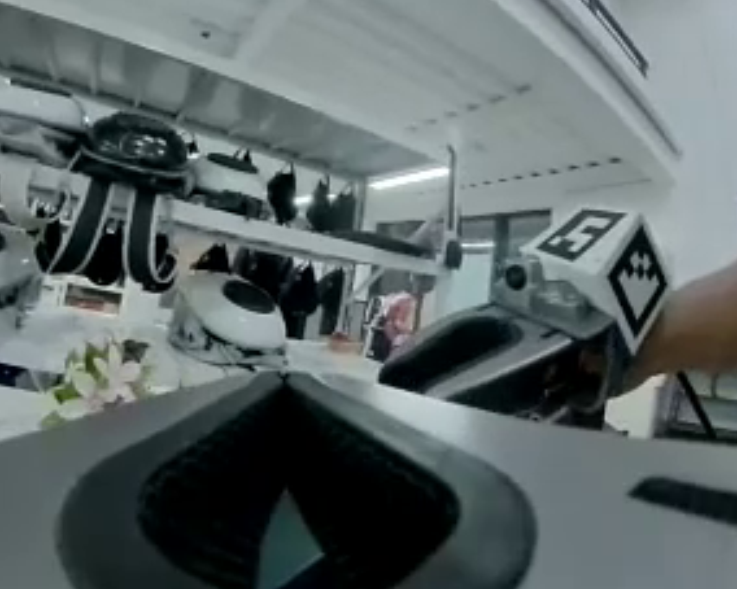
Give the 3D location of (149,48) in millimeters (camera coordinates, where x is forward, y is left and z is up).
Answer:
(753, 543, 608)

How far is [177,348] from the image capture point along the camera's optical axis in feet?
3.543

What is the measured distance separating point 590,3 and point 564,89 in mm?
1433

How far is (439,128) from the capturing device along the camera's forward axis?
11.338 ft

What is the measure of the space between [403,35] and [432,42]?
7.73 inches

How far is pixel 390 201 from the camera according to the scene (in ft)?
20.350

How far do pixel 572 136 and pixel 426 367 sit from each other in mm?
3788

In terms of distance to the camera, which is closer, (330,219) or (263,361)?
(263,361)

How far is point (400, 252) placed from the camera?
1304 mm

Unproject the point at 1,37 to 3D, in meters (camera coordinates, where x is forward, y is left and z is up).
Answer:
(0.670, 1.074, 0.708)

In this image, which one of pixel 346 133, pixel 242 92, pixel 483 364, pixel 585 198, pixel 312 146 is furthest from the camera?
pixel 585 198

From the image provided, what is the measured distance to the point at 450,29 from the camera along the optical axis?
6.135ft

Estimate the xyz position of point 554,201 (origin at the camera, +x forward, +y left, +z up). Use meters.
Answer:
(4.284, -2.105, 0.955)

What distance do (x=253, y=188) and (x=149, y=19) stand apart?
6.820 feet

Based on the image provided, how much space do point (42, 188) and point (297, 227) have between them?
1110mm

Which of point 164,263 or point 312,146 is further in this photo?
point 312,146

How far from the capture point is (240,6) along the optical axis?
6.064 ft

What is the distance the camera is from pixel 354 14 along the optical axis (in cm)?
192.5

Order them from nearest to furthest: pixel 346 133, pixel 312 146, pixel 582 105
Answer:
1. pixel 346 133
2. pixel 312 146
3. pixel 582 105

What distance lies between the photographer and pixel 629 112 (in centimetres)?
245.9

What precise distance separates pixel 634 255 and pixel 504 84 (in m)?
2.902

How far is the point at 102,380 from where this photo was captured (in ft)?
1.206

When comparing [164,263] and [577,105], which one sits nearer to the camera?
[164,263]
